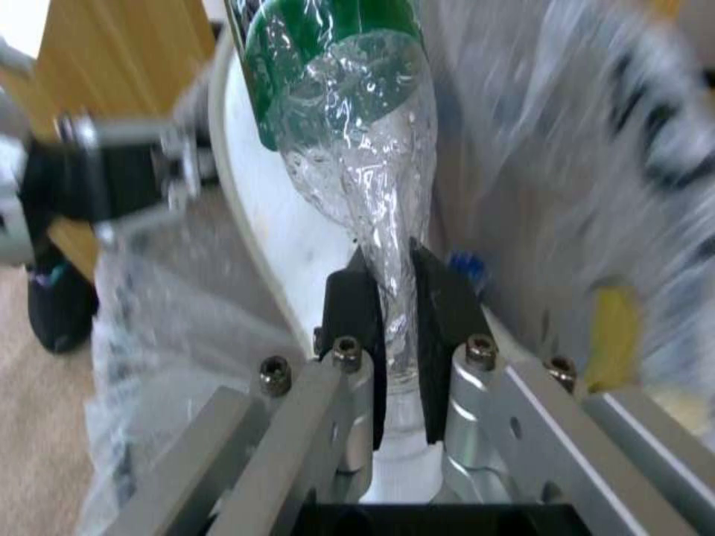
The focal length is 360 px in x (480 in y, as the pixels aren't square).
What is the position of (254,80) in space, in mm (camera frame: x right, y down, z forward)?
(-34, -45, 117)

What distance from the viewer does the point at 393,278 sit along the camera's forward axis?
0.111 metres

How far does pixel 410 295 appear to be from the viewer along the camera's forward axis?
4.40 inches

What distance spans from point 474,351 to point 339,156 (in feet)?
0.196

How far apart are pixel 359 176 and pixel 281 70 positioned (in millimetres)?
35

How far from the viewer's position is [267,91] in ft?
0.378

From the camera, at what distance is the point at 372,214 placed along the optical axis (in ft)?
0.366

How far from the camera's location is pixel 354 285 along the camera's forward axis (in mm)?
104

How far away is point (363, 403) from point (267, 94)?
0.079 m

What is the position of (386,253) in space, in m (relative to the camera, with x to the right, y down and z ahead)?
(0.008, -0.003, 0.111)

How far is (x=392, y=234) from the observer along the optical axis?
0.111 metres

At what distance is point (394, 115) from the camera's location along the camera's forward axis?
0.363ft

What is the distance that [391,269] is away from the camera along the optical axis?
110 mm

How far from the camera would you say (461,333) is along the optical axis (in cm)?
9.1

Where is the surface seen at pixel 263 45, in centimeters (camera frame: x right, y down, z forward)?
(-3.0, -5.2, 11.2)
